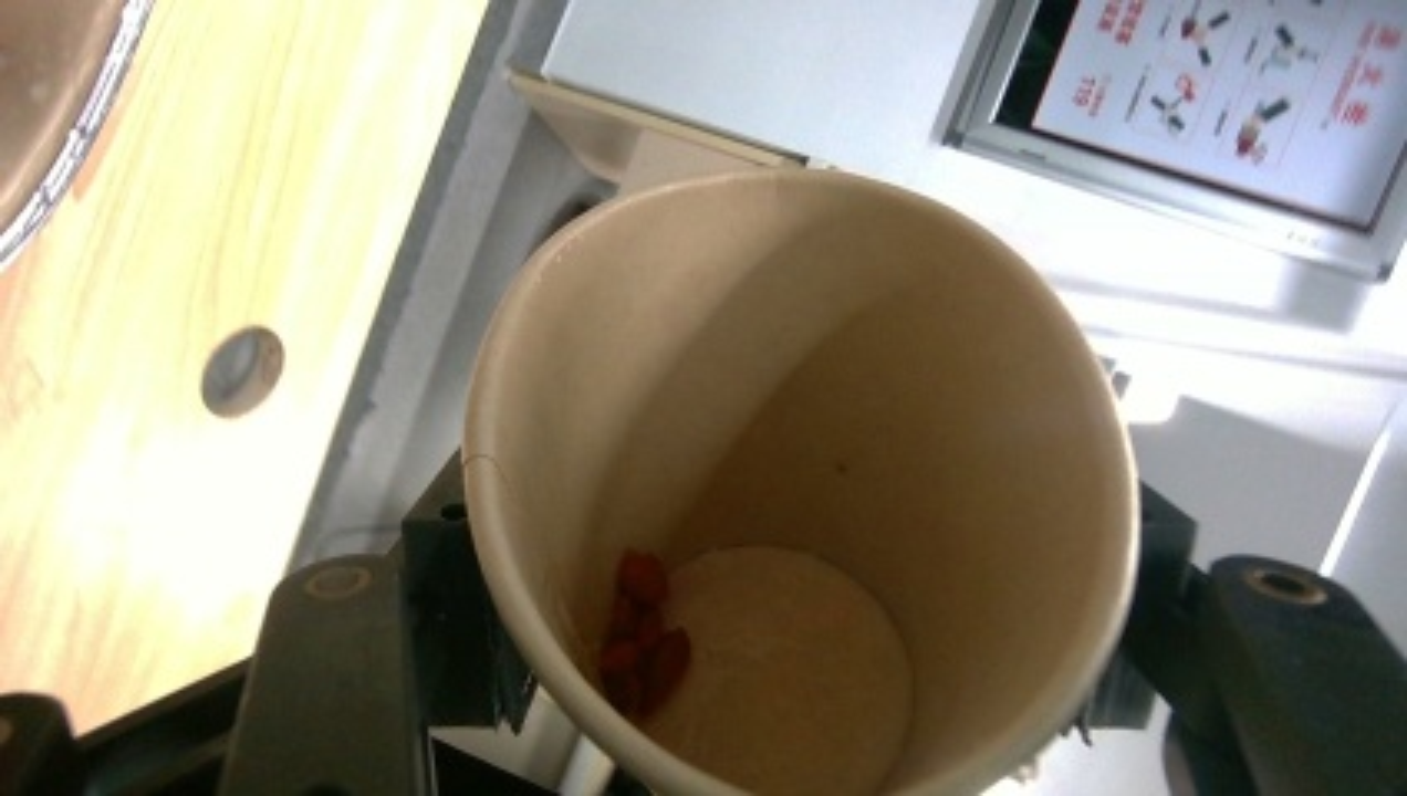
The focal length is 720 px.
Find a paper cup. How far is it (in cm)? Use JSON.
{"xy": [788, 373], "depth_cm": 12.7}
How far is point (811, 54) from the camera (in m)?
1.433
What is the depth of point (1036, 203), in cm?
139.5
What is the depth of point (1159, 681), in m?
0.074
